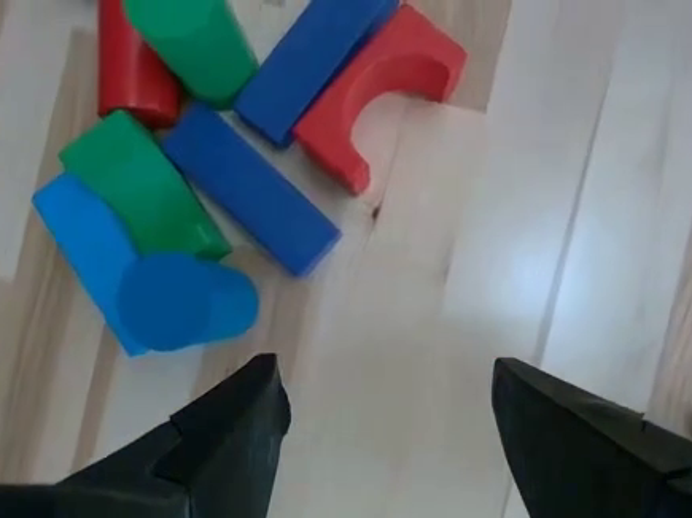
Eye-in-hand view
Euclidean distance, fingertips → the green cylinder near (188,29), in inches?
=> I'd put it at 4.7 inches.
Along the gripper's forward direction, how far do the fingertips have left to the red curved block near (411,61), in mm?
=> About 104 millimeters, forward only.
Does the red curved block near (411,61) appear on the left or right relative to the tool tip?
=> The red curved block near (411,61)? right.
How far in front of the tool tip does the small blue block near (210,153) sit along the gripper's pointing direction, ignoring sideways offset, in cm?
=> 10.7 centimeters or so.
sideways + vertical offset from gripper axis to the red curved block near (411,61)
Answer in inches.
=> It's 0.5 inches to the right and 2.7 inches up.
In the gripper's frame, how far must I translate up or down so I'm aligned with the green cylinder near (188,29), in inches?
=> The TCP, moving up or down in the tool frame to center on the green cylinder near (188,29), needs to go 2.9 inches up.
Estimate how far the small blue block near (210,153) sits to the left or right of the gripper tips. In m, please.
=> My estimate is 0.062 meters to the left.
